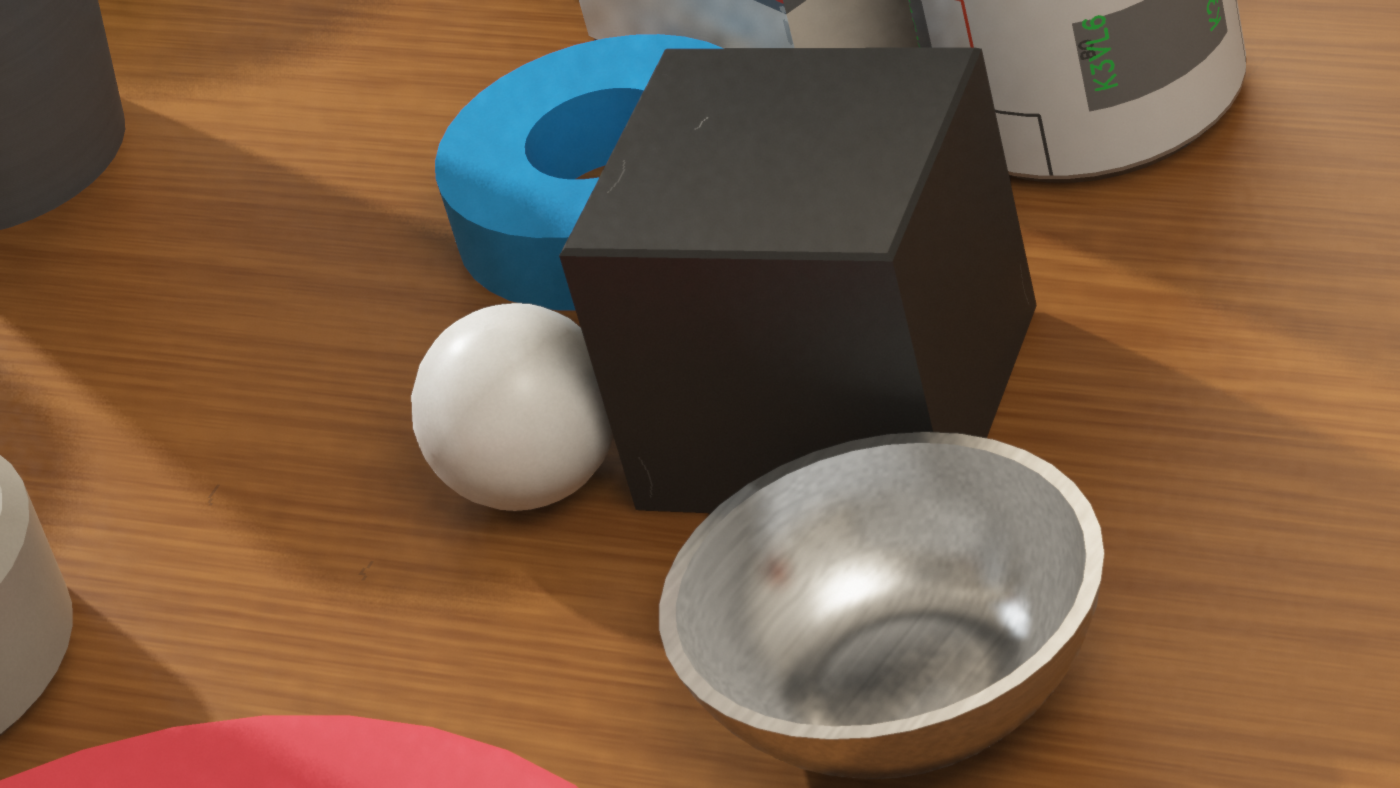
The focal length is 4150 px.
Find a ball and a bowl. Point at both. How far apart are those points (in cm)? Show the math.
Ball: at (511, 408), depth ≈ 78.0 cm
Bowl: at (885, 602), depth ≈ 75.6 cm
Gap across the image ≈ 7.8 cm
Depth gap = 78.0 - 75.6 = 2.4 cm
Total distance = √(gap across the image² + depth gap²) = √(7.8² + 2.4²) = 8.2 cm
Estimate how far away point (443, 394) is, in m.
0.785
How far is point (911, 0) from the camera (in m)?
0.846
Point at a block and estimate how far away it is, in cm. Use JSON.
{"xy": [797, 262], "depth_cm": 74.3}
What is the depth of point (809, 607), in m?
0.755
